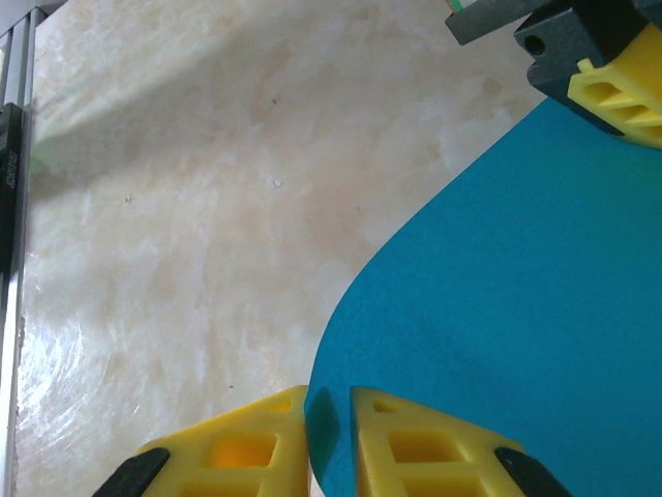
Distance of the surface at x=608, y=90 from the lens?
4.4 in
Relative to the surface at x=544, y=358, how far back does the surface at x=353, y=86 sit?
3.7 in
Depth estimate for the surface at x=77, y=382, please.
7.8 in
Tell me the distance between the camera and the surface at x=46, y=269.
9.9 in
Say whether the surface at x=326, y=216 is located less than 9 in from the camera that shot this.
yes
What's the depth of the surface at x=86, y=316 in this frame?
8.5 in
Estimate the real-world distance between the surface at x=326, y=216 and the surface at x=46, y=269.
7.6 in
